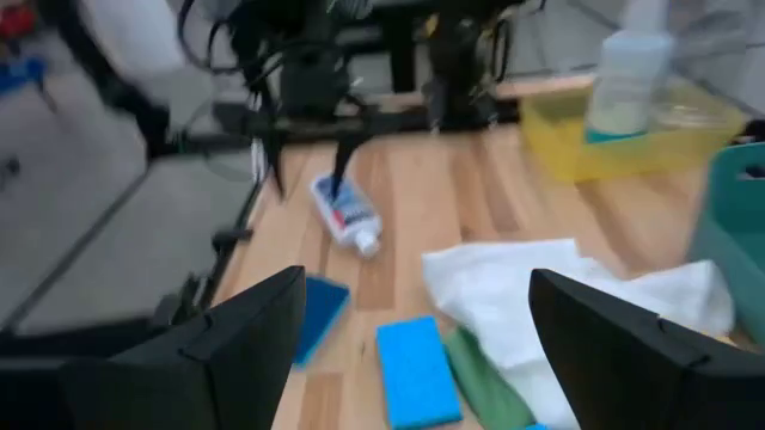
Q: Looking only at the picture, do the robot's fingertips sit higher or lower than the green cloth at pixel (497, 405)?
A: In the picture, the robot's fingertips appear higher than the green cloth at pixel (497, 405).
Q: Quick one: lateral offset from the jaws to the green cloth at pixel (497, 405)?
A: 9 cm right, more or less.
